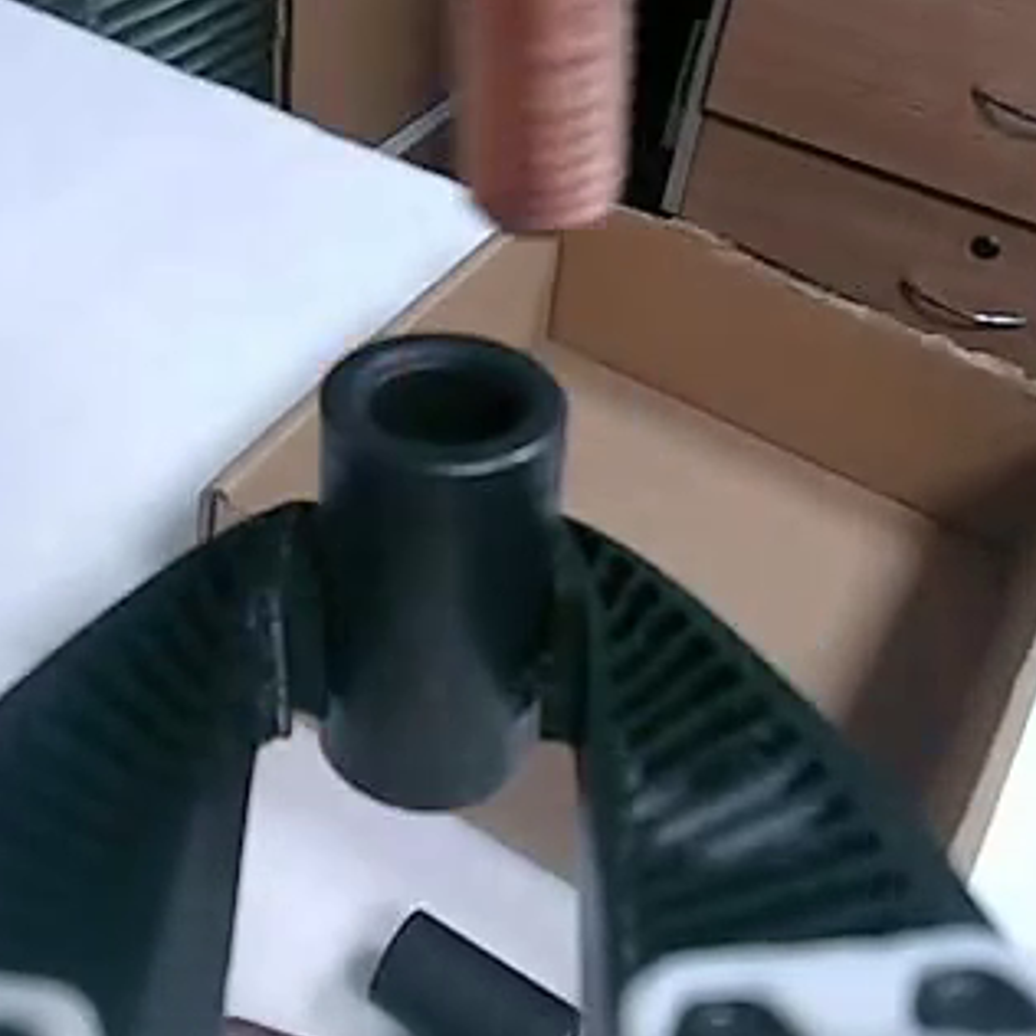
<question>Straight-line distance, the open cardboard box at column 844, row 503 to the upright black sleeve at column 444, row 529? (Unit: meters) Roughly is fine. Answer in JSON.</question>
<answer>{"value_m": 0.29}</answer>
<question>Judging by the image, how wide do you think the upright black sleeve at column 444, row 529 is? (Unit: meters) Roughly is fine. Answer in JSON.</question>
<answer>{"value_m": 0.02}</answer>
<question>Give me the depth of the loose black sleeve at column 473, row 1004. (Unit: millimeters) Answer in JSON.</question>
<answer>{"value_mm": 248}</answer>
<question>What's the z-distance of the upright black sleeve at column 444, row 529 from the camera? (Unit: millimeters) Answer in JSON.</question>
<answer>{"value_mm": 115}</answer>
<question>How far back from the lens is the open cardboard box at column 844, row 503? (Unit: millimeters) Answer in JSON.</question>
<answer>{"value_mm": 384}</answer>
